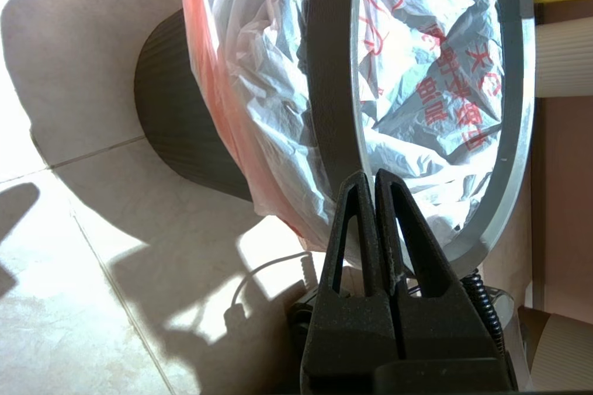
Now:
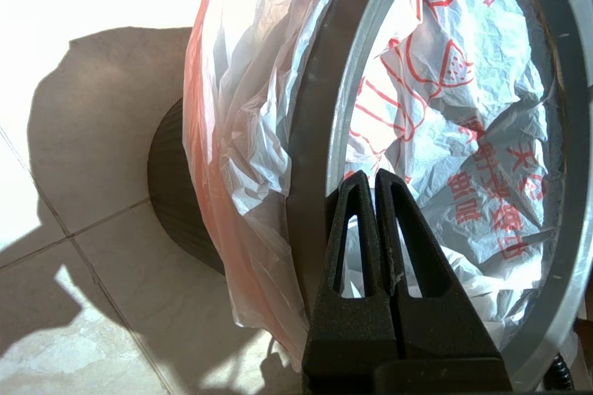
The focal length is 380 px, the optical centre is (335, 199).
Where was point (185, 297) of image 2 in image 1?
[157, 239]
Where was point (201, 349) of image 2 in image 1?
[168, 291]
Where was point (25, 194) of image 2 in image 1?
[8, 121]
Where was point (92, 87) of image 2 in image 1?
[80, 26]
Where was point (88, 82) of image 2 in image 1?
[77, 20]
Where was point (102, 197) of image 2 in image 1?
[83, 134]
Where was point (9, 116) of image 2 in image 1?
out of view
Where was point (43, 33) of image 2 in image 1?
out of view
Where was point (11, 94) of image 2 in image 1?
out of view
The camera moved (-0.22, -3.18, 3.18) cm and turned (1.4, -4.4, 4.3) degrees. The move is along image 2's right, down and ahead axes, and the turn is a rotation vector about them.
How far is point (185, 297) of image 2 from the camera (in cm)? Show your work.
Match in image 1: (157, 239)
Lens distortion: small
Corrected for the turn = (157, 239) rotated by (-1.4, 4.4, -4.3) degrees = (195, 259)
Parallax in y = 259 - 297 = -38 px
Pixels from centre = 259 - 199 = 60 px
Depth = (focal length × move down - pixels from centre × move ahead) / parallax = (380 × (-3.18) - 60 × 3.18) / (-38) = (-1208.4 - 190.8) / (-38) = -1399.2 / (-38) = 36.8 cm
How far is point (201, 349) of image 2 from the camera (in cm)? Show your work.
Match in image 1: (168, 291)
Lens distortion: small
Corrected for the turn = (168, 291) rotated by (-1.4, 4.4, -4.3) degrees = (208, 309)
Parallax in y = 309 - 349 = -40 px
Pixels from centre = 309 - 199 = 110 px
Depth = (focal length × move down - pixels from centre × move ahead) / parallax = (380 × (-3.18) - 110 × 3.18) / (-40) = (-1208.4 - 349.8) / (-40) = -1558.2 / (-40) = 39.0 cm
